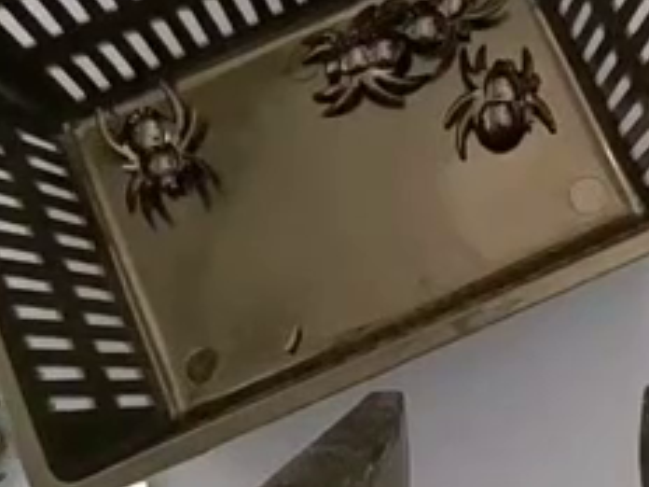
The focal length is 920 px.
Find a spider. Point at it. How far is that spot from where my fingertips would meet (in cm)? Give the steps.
Where the fingertips would meet: at (520, 446), depth ≈ 10.9 cm
Spider: at (496, 113), depth ≈ 23.0 cm
Ahead = object depth - fingertip depth = 23.0 - 10.9 = 12.1 cm
Right of the fingertips ≈ 0.6 cm
Down from the fingertips ≈ -6.3 cm
Straight-line distance = √(ahead² + right² + down²) = √(12.1² + 0.6² + (-6.3)²) = 13.7 cm
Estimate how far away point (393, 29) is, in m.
0.234
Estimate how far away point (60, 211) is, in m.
0.219
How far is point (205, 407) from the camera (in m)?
0.222
